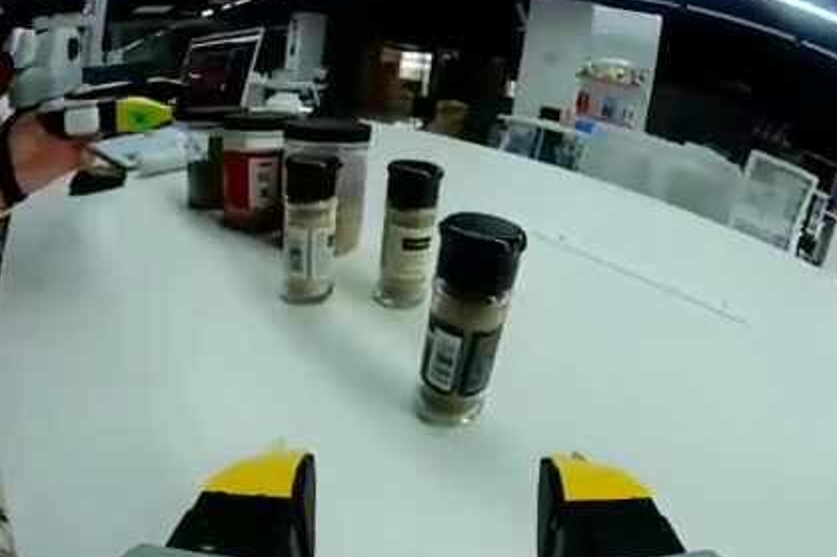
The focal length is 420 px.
**Question:** Tell which is farther away: the jar at (x=310, y=174) or the small spice bottle at (x=480, y=254).
**Answer:** the jar

**Question:** Could you tell me whether the jar at (x=310, y=174) would fit into a gap 2 centimeters wide? True or false?
**Answer:** false

